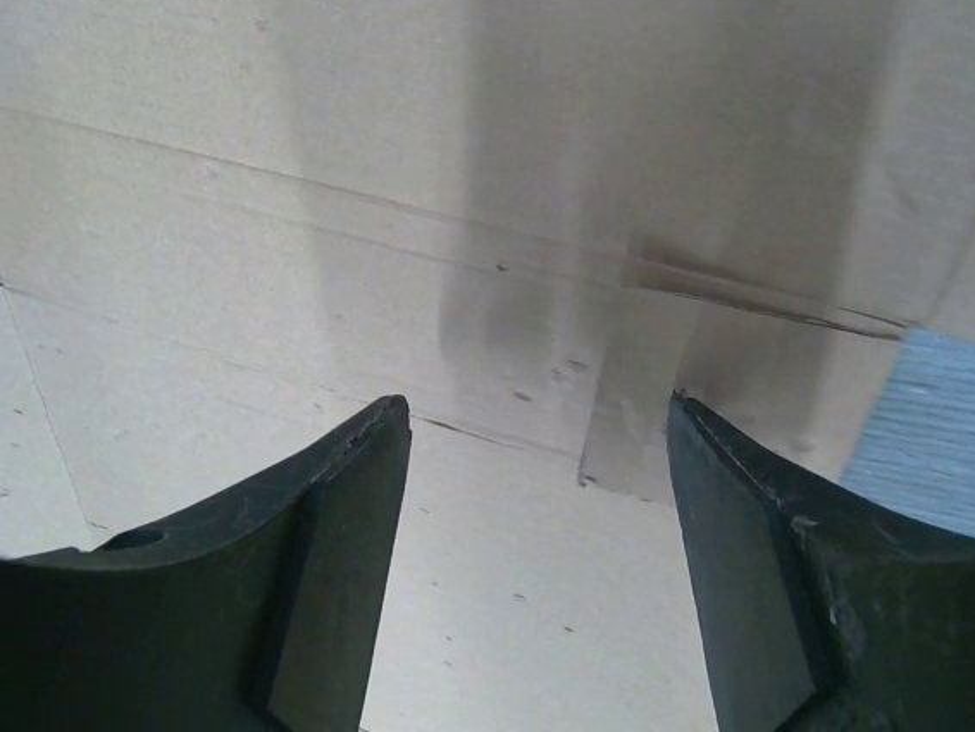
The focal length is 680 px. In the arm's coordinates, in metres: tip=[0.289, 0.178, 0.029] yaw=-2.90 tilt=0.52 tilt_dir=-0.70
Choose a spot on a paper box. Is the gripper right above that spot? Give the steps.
Paper box: pixel (260, 250)
Going straight down, the gripper lands at: (556, 369)
Error right in the image ≈ -0.081 m
Error up in the image ≈ 0.022 m
Image right, in the arm's axes = (cos(yaw), sin(yaw)) = (cos(-2.90), sin(-2.90)) = (-0.971, -0.239)
Image up, in the arm's axes = (-sin(yaw), cos(yaw)) = (0.239, -0.971)
Move = error right × image right + error up × image up = -0.081 × (-0.971, -0.239) + 0.022 × (0.239, -0.971) = (0.084, -0.002) m
Goal = tip + move = (0.289, 0.178) + (0.084, -0.002) = (0.373, 0.176) m
Length of the move = √(0.084² + (-0.002)²) = 0.084 m
Lined up (within 0.02 m)? 0.084 ≥ 0.02, so no
